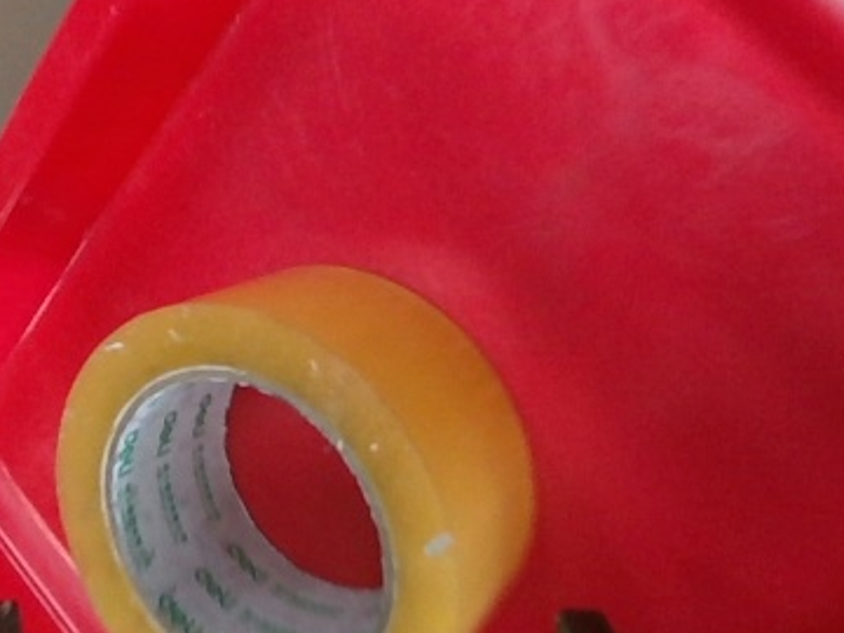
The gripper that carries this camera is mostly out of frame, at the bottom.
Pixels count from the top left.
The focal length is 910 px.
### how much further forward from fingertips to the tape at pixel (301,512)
approx. 10.7 centimeters

